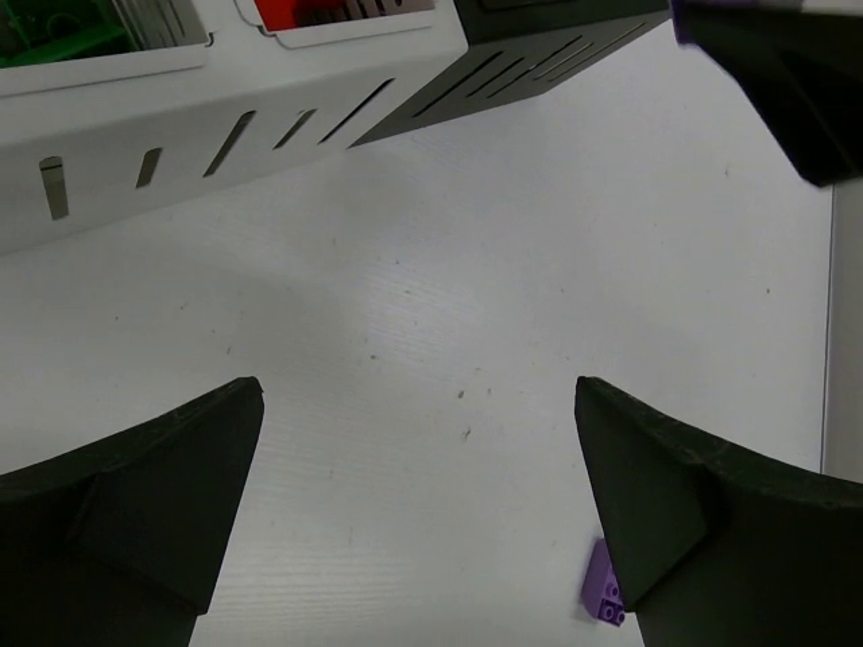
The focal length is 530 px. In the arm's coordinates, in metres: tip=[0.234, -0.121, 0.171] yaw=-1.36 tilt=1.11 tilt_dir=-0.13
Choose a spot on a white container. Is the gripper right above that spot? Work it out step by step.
White container: pixel (97, 154)
Where the gripper would land: (258, 391)
Gap right in the image: about -0.080 m
Gap up in the image: about 0.072 m
Image right, in the arm's axes = (cos(yaw), sin(yaw)) = (cos(-1.36), sin(-1.36)) = (0.209, -0.978)
Image up, in the arm's axes = (-sin(yaw), cos(yaw)) = (0.978, 0.209)
Move = gap right * image right + gap up * image up = -0.080 * (0.209, -0.978) + 0.072 * (0.978, 0.209) = (0.054, 0.093) m
Goal = tip + move = (0.234, -0.121) + (0.054, 0.093) = (0.288, -0.028) m
Length of the move = sqrt(0.054^2 + 0.093^2) = 0.108 m
Lined up (within 0.02 m)? 0.108 >= 0.02, so no
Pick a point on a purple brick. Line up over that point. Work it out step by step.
Purple brick: pixel (600, 592)
Where the gripper would land: (258, 391)
Gap right in the image: about 0.259 m
Gap up in the image: about -0.155 m
Image right, in the arm's axes = (cos(yaw), sin(yaw)) = (cos(-1.36), sin(-1.36)) = (0.209, -0.978)
Image up, in the arm's axes = (-sin(yaw), cos(yaw)) = (0.978, 0.209)
Move = gap right * image right + gap up * image up = 0.259 * (0.209, -0.978) + (-0.155) * (0.978, 0.209) = (-0.097, -0.286) m
Goal = tip + move = (0.234, -0.121) + (-0.097, -0.286) = (0.137, -0.407) m
Length of the move = sqrt((-0.097)^2 + (-0.286)^2) = 0.302 m
Lined up to begin with (within 0.02 m)? 0.302 >= 0.02, so no
